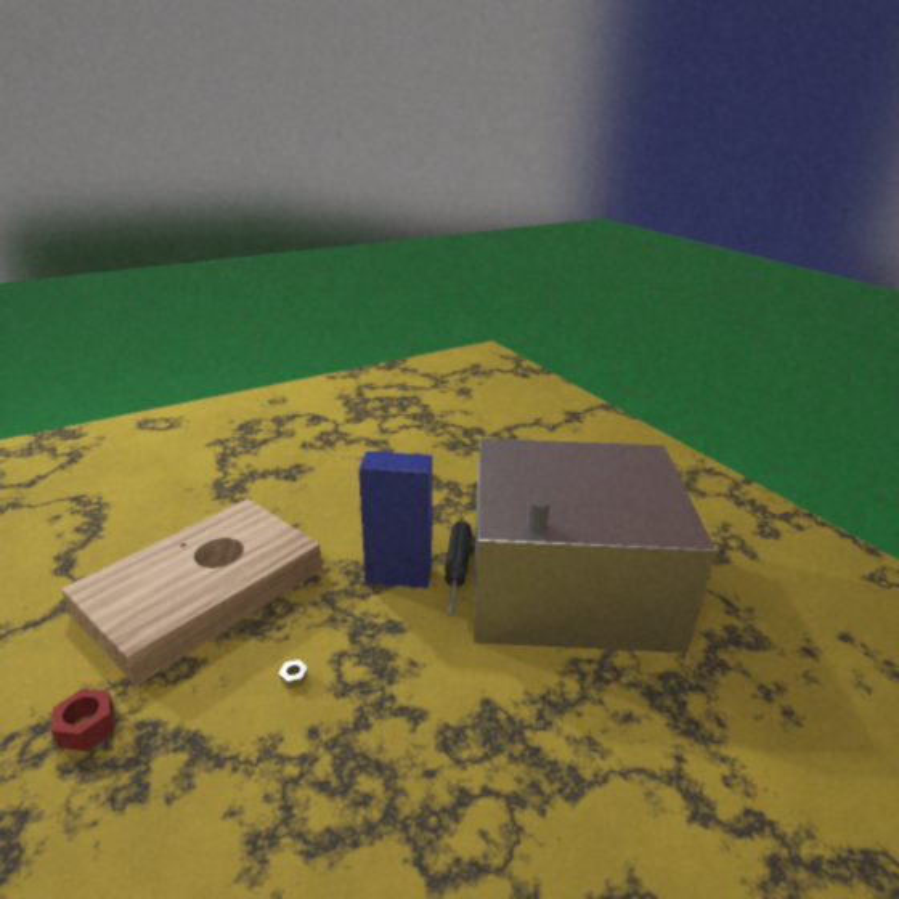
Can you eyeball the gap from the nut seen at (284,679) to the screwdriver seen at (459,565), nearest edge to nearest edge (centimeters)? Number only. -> 9
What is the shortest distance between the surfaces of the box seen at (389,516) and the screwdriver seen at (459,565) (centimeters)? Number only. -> 1
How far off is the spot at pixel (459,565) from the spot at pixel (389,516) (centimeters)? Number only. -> 6
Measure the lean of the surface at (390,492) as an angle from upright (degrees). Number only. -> 0
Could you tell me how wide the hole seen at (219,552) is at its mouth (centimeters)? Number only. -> 3
